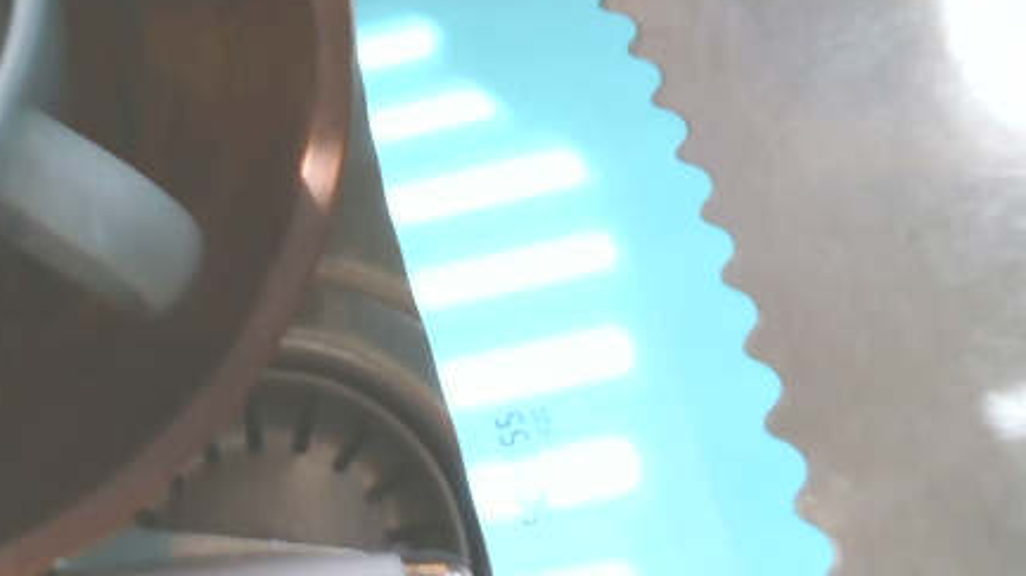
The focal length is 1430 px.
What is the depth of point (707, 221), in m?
0.284
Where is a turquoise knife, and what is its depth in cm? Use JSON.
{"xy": [562, 366], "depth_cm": 27.9}
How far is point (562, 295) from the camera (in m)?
0.281
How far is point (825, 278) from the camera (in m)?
0.282
